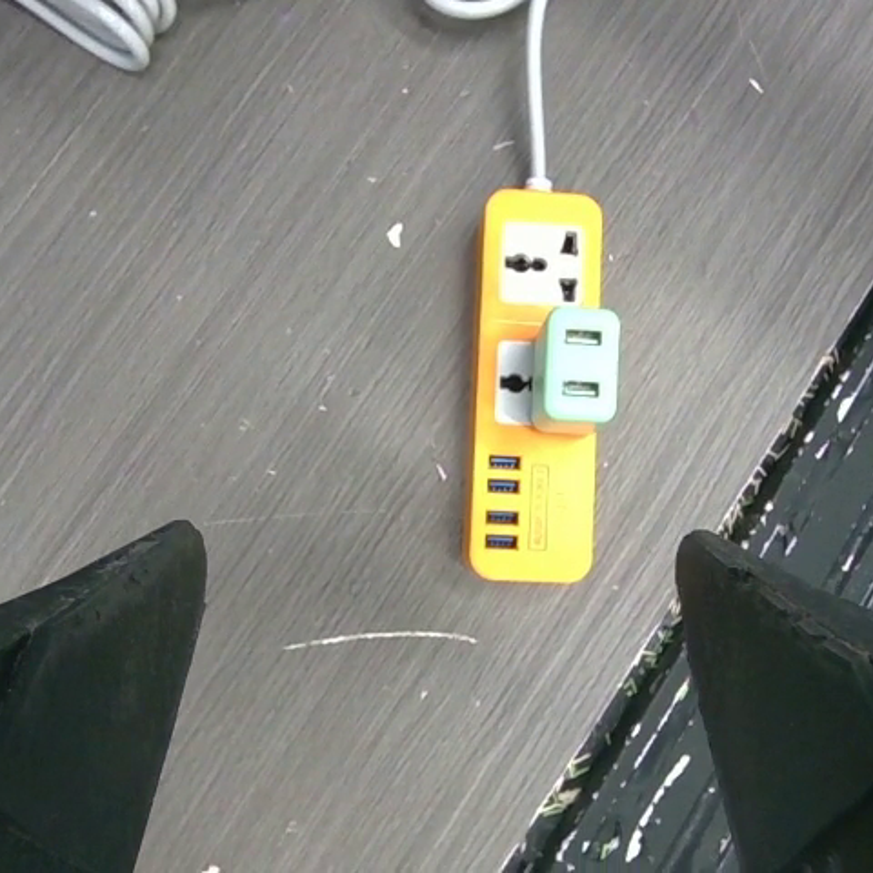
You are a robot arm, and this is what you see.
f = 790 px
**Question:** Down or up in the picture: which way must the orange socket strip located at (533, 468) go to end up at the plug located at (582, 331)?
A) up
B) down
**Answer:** A) up

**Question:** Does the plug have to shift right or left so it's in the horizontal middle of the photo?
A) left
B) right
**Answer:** A) left

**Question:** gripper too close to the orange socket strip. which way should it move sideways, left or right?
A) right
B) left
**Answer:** B) left

